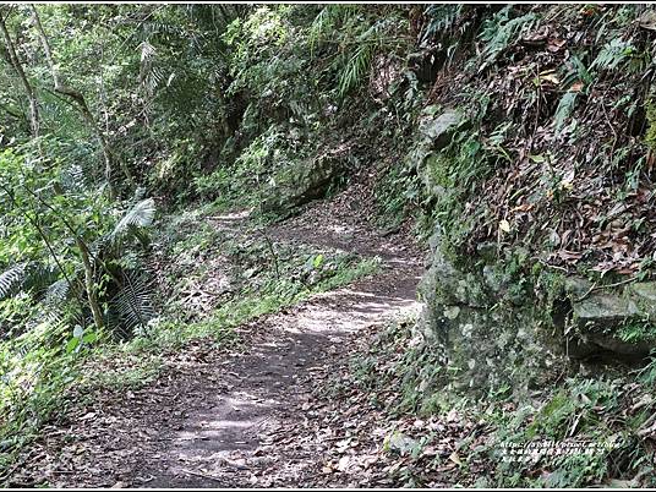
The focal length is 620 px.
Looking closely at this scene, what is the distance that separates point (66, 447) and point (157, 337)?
11.3 ft

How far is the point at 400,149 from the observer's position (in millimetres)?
13784

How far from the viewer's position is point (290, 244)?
12827 mm

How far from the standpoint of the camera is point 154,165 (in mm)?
21047

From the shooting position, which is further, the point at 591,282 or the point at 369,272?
the point at 369,272

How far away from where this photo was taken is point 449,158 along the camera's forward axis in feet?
19.6

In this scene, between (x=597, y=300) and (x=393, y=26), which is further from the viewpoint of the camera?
(x=393, y=26)

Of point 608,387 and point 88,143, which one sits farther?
point 88,143

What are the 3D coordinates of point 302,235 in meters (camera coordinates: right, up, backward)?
(-0.54, 0.22, -13.31)

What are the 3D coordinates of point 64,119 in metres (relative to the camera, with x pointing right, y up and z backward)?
(-6.56, 3.15, -15.54)

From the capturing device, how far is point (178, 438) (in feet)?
17.1

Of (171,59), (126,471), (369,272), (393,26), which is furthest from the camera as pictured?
(171,59)

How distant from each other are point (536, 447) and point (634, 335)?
0.90 m

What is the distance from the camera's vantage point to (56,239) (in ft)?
30.8

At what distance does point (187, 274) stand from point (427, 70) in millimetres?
7769

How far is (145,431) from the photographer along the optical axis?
5.32 metres

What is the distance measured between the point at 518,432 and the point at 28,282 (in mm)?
9232

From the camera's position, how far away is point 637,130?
4.50 meters

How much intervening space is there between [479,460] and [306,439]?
1604 mm

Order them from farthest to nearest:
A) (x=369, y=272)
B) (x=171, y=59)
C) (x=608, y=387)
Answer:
(x=171, y=59) > (x=369, y=272) > (x=608, y=387)

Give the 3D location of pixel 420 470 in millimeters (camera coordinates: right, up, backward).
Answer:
(601, -1461, -4042)

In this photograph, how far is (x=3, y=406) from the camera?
220 inches

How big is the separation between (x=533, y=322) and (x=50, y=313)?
26.1 ft
